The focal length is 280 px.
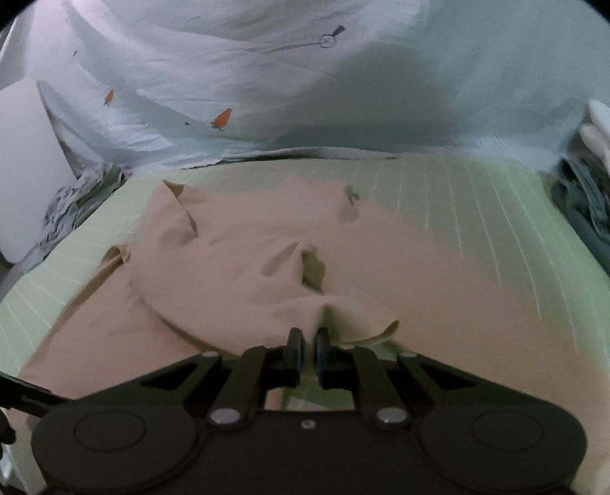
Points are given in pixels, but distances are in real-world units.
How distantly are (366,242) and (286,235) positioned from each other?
9.0cm

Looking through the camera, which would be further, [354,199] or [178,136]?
[178,136]

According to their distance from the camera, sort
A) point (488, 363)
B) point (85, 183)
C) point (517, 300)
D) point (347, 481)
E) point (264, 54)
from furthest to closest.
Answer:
point (85, 183) → point (264, 54) → point (517, 300) → point (488, 363) → point (347, 481)

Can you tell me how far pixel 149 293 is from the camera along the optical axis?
249mm

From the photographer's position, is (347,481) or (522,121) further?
(522,121)

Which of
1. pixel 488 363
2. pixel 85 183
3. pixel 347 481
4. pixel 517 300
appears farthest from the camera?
pixel 85 183

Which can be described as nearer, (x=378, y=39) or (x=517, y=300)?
(x=517, y=300)

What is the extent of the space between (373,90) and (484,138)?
8.81 inches

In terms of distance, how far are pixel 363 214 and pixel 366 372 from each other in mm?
279

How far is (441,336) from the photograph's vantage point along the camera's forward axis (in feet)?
0.656

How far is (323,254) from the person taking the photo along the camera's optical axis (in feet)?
0.960

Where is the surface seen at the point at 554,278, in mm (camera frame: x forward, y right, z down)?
(212, 248, 13)

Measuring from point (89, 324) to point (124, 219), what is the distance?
297 mm

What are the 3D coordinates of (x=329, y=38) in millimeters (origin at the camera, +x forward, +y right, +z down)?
(354, 28, -373)

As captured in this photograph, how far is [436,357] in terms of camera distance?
0.615ft

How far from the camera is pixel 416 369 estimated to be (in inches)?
3.00

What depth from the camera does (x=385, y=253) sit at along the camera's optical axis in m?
0.283

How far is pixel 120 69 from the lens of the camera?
478 mm

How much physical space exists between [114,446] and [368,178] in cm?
43.5

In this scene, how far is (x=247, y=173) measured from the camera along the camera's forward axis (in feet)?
1.719

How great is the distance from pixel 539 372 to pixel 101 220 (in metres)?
0.781

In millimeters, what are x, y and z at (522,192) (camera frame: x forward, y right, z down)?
(335, 319, -112)

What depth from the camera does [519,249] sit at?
9.94 inches
